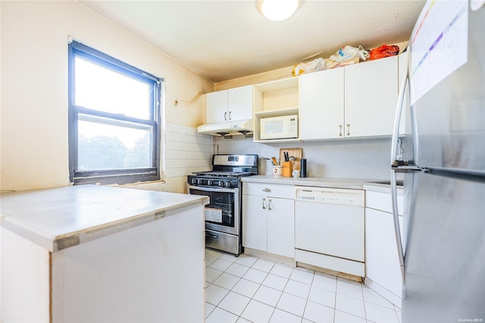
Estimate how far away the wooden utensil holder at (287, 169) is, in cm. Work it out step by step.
Endpoints: (287, 161), (287, 177)
True span ≈ 20.3 cm
Span in pixels = 177 − 161 = 16 px
Focal length ≈ 190 px
Depth = focal length × true span ÷ span in pixels = 190 × 20.3 ÷ 16 = 241.1 cm
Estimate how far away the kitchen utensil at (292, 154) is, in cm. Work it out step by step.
Endpoints: (279, 157), (302, 157)
True span ≈ 31.2 cm
Span in pixels = 302 − 279 = 23 px
Depth = focal length × true span ÷ span in pixels = 190 × 31.2 ÷ 23 = 257.7 cm
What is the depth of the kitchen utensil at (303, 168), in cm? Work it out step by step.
Endpoints: (303, 158), (303, 177)
True span ≈ 23.9 cm
Span in pixels = 177 − 158 = 19 px
Depth = focal length × true span ÷ span in pixels = 190 × 23.9 ÷ 19 = 239.0 cm
